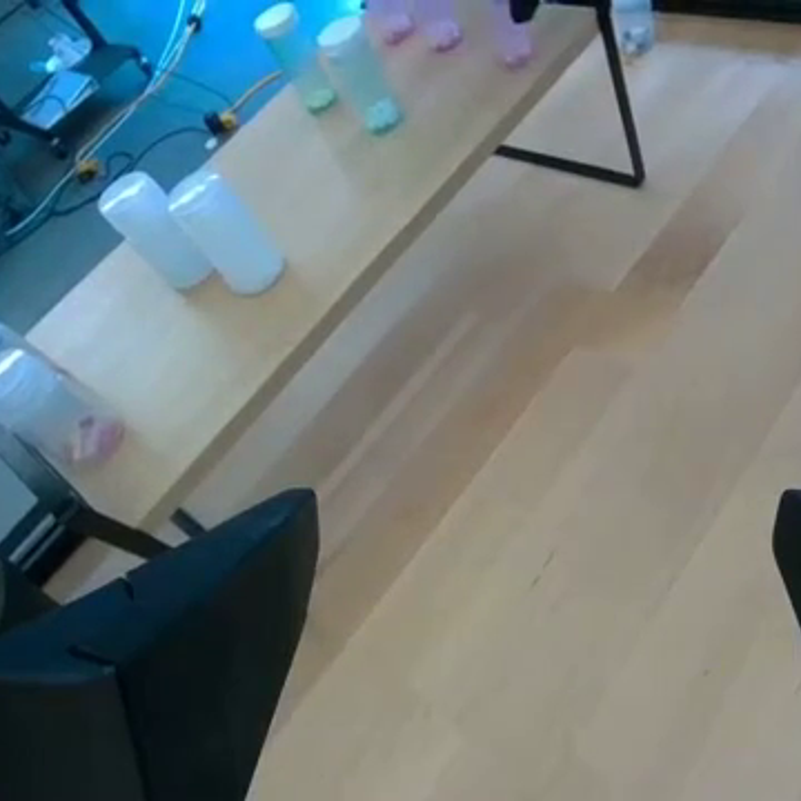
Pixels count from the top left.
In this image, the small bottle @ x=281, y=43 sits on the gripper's left.
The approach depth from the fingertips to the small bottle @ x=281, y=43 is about 398 millimeters.
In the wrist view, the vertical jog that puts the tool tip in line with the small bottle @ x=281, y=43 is 117 millimeters up.
